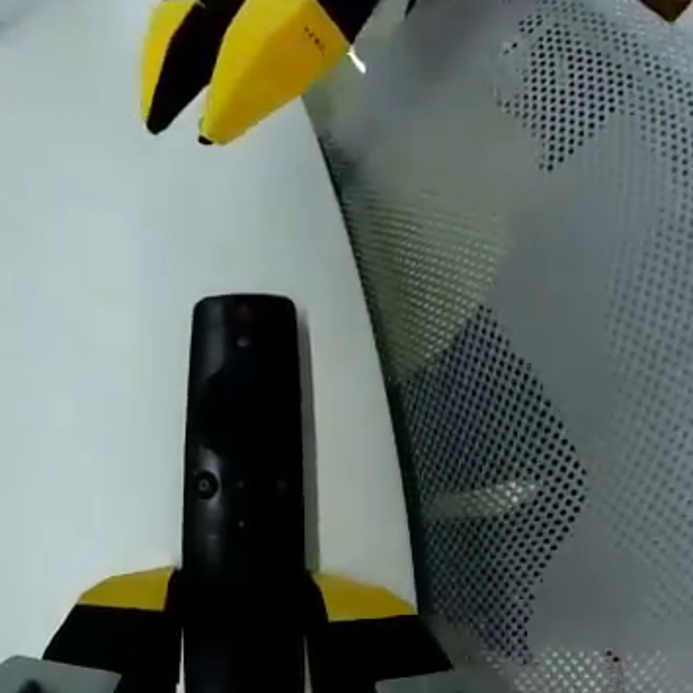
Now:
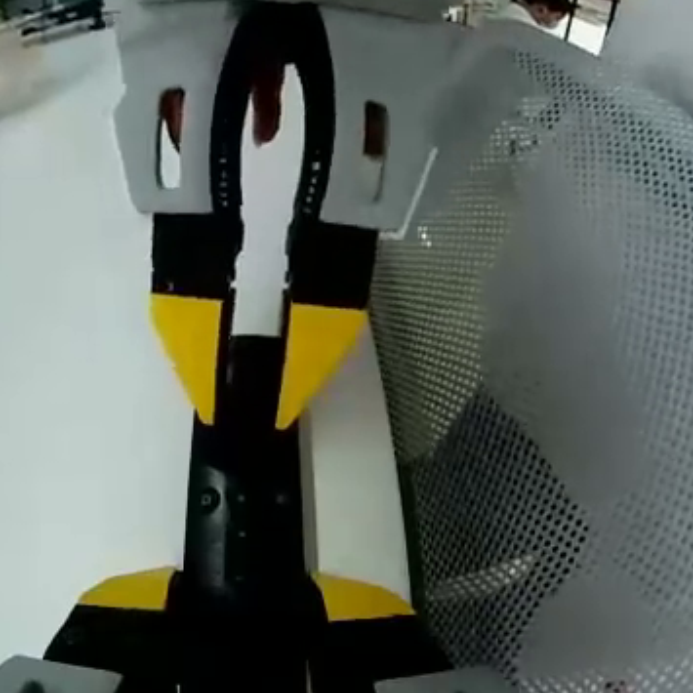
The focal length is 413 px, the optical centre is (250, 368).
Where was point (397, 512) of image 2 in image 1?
[395, 469]
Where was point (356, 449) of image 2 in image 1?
[348, 404]
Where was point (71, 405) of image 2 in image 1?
[45, 386]
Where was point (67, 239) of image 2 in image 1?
[18, 198]
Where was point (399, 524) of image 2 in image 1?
[397, 481]
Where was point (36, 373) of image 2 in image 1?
[4, 356]
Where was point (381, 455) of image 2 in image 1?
[375, 408]
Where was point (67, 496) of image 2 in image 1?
[56, 487]
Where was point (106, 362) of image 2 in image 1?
[74, 333]
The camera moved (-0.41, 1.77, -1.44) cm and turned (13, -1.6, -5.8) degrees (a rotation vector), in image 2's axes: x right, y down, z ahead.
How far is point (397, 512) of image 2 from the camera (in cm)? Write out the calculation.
Match in image 1: (395, 469)
Lens distortion: too large to triangulate
Depth by eye: about 13.6 cm
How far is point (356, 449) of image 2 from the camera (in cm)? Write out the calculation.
Match in image 1: (348, 404)
Lens distortion: small
With the camera's turn undone = (348, 404) rotated by (-13, 1.6, 5.8) degrees = (356, 514)
Shift in y = 514 - 449 = 65 px
Pixels from centre = 514 - 368 = 146 px
Depth = (focal length * move down - pixels from centre * move ahead) / shift = (413 * 1.77 - 146 * (-1.44)) / 65 = (731.01 - (-210.24)) / 65 = 941.25 / 65 = 14.5 cm
